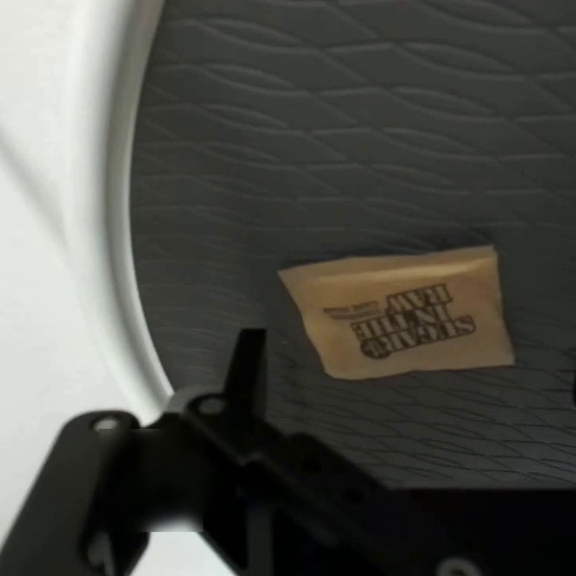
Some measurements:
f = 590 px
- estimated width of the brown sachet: 6.2 cm
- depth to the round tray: 15.7 cm
